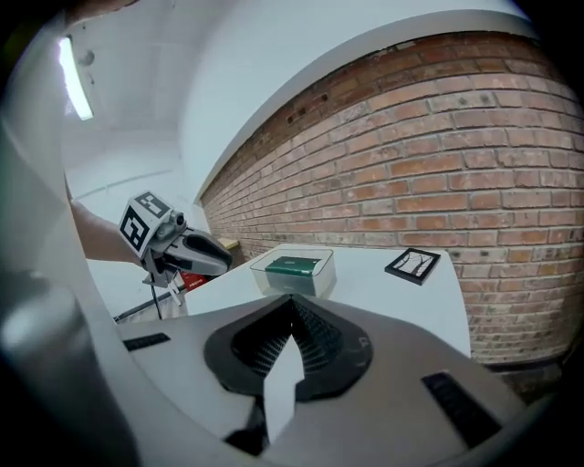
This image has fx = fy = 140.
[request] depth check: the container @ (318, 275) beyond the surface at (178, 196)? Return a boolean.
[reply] False
